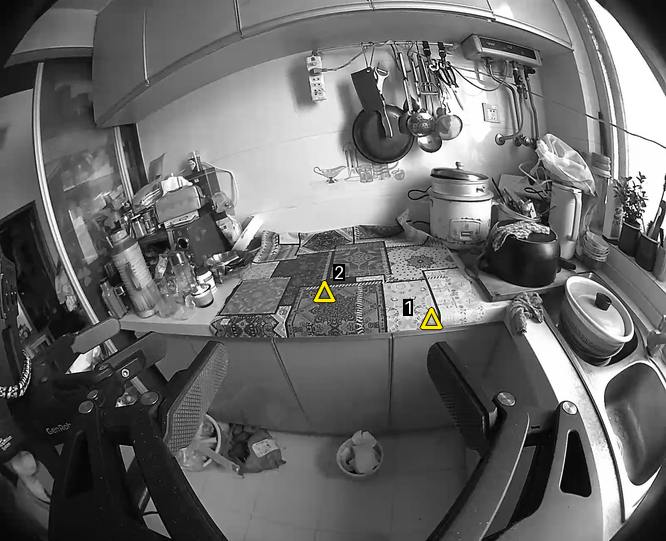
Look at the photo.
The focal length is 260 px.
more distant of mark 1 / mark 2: Mark 2.
